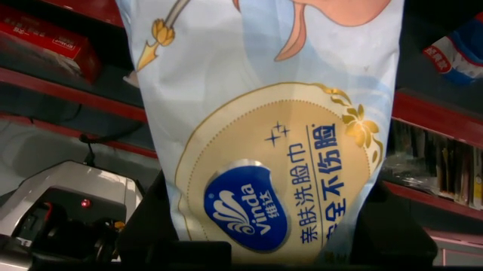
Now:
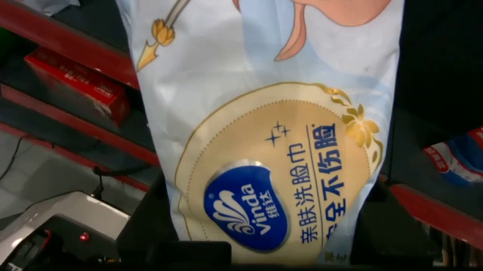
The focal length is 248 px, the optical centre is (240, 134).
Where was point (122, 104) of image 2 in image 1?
[90, 57]
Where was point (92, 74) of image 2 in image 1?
[46, 25]
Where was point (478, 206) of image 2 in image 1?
[481, 104]
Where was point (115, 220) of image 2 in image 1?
[113, 185]
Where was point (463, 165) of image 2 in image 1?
[467, 59]
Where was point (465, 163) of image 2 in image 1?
[470, 56]
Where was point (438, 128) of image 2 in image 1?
[439, 26]
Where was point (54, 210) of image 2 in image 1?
[48, 182]
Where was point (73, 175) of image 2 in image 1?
[61, 146]
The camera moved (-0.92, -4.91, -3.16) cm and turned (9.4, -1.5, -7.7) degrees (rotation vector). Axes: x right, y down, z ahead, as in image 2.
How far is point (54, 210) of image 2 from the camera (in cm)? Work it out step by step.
In image 1: (48, 182)
Lens distortion: small
Corrected for the turn = (48, 182) rotated by (-9.4, 1.5, 7.7) degrees = (44, 198)
Disparity in y = 198 - 210 = -12 px
Pixels from centre = 198 - 134 = 64 px
Depth = (focal length * move down - pixels from centre * move ahead) / disparity = (248 * (-4.91) - 64 * (-3.16)) / (-12) = (-1217.68 - (-202.24)) / (-12) = -1015.44 / (-12) = 84.6 cm
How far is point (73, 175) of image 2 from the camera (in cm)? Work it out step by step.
In image 1: (61, 146)
Lens distortion: small
Corrected for the turn = (61, 146) rotated by (-9.4, 1.5, 7.7) degrees = (66, 163)
Disparity in y = 163 - 175 = -12 px
Pixels from centre = 163 - 134 = 29 px
Depth = (focal length * move down - pixels from centre * move ahead) / disparity = (248 * (-4.91) - 29 * (-3.16)) / (-12) = (-1217.68 - (-91.64)) / (-12) = -1126.04 / (-12) = 93.8 cm
